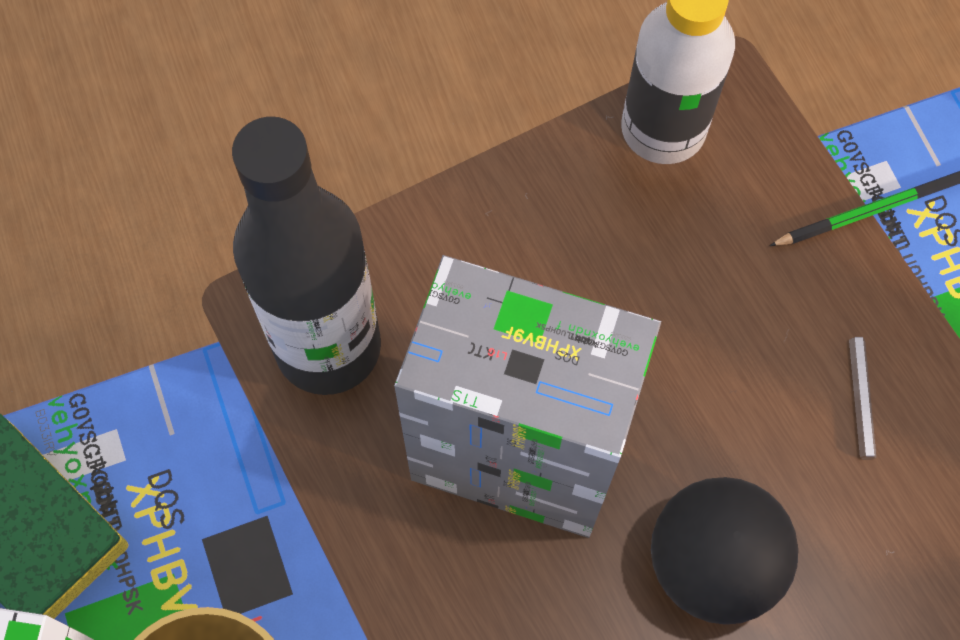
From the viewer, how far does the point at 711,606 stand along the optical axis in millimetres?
659

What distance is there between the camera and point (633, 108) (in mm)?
770

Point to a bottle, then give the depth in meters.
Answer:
[303,263], 0.603 meters

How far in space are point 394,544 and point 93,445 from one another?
17.4cm

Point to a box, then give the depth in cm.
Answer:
(520,394), 57.7 cm

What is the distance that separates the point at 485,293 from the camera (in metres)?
0.593

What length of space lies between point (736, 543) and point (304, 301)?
23.5 cm

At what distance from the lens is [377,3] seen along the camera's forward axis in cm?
192.0

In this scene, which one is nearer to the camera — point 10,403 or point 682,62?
point 682,62

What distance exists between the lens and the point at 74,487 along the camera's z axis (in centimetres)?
73.0

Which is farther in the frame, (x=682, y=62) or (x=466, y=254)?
(x=466, y=254)

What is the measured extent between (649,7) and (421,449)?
1.379 meters

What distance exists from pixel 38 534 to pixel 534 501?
0.836 feet

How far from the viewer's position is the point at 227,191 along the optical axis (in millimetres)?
1815

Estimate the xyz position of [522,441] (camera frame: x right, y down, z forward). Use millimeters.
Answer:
(19, 53, 594)

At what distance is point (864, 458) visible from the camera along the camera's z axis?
736 mm

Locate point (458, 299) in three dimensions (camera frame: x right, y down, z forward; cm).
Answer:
(-0.9, -0.9, 59.2)

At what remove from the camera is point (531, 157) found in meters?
0.803
